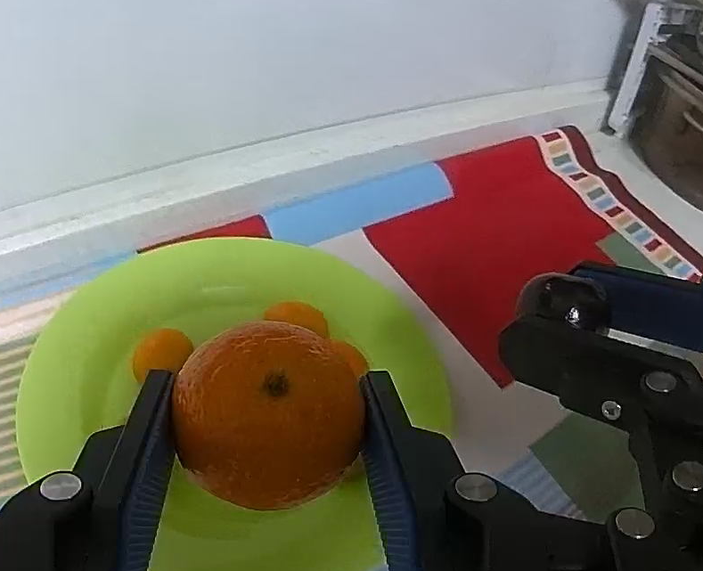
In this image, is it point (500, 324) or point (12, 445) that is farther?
point (500, 324)

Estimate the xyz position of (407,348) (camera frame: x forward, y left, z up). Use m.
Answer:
(0.298, -0.031, -0.035)

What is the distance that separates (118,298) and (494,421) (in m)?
0.222

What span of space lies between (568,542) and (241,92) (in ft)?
0.983

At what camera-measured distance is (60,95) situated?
0.243 m

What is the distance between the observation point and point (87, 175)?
0.938 feet

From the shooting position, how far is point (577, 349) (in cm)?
12.1

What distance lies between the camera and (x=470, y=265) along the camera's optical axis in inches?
14.77

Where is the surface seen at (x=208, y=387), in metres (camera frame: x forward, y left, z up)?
(0.098, 0.026, -0.019)

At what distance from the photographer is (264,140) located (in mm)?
346

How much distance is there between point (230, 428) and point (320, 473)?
0.019 metres

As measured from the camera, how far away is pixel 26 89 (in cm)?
22.9

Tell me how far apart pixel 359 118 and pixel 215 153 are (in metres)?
0.112

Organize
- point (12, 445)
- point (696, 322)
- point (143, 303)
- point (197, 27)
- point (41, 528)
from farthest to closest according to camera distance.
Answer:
point (143, 303), point (197, 27), point (12, 445), point (696, 322), point (41, 528)

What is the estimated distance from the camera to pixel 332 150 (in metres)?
0.373

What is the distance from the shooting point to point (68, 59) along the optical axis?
0.233 meters

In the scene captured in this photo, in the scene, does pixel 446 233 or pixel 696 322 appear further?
pixel 446 233

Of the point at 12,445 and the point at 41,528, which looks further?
the point at 12,445

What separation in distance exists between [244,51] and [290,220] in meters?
0.117

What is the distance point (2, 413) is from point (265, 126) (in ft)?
0.775

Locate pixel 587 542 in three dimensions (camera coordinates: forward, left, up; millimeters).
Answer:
(76, -39, -41)

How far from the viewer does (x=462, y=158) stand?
0.443 metres

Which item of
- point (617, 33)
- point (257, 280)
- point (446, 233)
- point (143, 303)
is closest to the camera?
point (143, 303)
